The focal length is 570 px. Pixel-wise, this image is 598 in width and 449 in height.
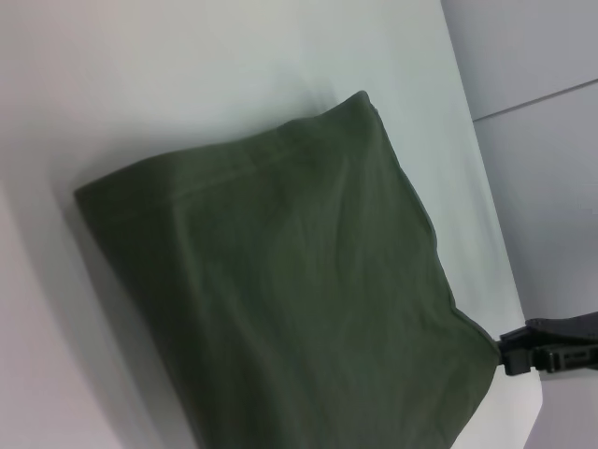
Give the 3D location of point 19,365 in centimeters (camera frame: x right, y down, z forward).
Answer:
(-9.3, 4.7, 19.6)

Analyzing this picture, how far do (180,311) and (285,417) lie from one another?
2.56 inches

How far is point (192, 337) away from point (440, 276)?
24.7cm

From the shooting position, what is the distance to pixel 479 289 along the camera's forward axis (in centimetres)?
64.0

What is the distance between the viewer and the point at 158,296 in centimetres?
22.7

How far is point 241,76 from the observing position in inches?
13.66

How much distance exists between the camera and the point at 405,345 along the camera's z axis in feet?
1.193

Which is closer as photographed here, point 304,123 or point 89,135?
point 89,135

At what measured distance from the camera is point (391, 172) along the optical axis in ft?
1.315

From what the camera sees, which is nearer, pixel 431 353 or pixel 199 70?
pixel 199 70

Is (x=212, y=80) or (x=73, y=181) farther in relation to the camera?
(x=212, y=80)

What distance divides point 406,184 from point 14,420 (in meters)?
0.301

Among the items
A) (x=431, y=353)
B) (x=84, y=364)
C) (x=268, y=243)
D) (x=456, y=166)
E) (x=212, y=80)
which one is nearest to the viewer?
(x=84, y=364)

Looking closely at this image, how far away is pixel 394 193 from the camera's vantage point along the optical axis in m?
0.398

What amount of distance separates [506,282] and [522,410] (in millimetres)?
160

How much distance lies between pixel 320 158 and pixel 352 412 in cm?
13.9

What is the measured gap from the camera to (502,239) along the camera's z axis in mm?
768

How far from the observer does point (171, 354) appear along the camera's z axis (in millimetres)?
233

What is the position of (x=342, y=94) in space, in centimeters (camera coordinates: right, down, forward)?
(4.0, -10.8, 46.1)

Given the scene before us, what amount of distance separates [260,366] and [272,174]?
10.0 centimetres

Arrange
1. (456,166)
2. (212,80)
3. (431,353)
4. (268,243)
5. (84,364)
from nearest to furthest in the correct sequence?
(84,364)
(268,243)
(212,80)
(431,353)
(456,166)

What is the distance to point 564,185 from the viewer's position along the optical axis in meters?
0.758

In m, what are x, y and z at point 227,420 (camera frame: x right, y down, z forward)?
(-0.027, 0.078, 0.233)
